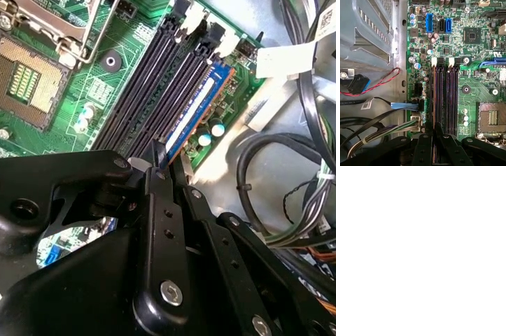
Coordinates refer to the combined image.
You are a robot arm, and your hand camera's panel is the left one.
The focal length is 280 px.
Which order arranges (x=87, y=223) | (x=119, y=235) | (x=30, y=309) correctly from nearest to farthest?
(x=30, y=309) → (x=119, y=235) → (x=87, y=223)

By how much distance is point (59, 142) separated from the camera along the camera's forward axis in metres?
0.173

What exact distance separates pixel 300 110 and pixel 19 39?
17.4 cm

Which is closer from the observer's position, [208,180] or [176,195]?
[176,195]

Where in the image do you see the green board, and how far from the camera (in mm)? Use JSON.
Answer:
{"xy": [102, 91], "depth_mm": 158}

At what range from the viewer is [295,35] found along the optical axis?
0.135 metres

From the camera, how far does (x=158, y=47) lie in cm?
14.4

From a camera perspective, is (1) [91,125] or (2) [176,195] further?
(1) [91,125]

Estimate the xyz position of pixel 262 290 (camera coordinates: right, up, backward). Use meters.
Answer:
(0.031, -0.041, -0.094)

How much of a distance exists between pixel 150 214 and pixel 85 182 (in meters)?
0.025

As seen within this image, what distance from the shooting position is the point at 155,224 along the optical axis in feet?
0.272

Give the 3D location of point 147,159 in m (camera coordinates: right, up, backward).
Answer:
(-0.011, 0.004, -0.143)

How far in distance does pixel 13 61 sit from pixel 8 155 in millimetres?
61

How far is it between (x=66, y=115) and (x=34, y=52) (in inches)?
1.48

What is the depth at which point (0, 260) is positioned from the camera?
6.3cm

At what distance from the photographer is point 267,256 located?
103mm

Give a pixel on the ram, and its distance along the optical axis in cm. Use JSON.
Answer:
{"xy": [196, 108], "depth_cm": 13.7}

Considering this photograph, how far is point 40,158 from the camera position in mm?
85

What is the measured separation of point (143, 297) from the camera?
0.198 ft
